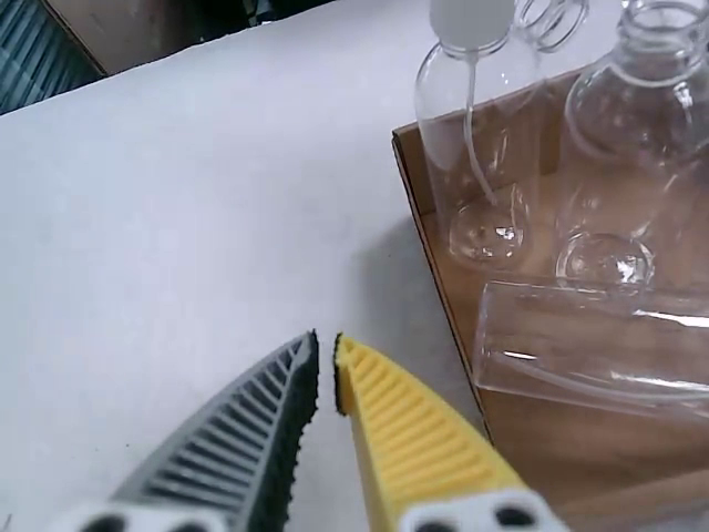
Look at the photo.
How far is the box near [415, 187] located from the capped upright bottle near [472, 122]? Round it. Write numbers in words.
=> Eight centimetres
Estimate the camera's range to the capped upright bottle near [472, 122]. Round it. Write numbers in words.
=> Sixteen centimetres
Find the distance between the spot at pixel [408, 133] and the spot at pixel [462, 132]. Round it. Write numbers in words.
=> Six centimetres
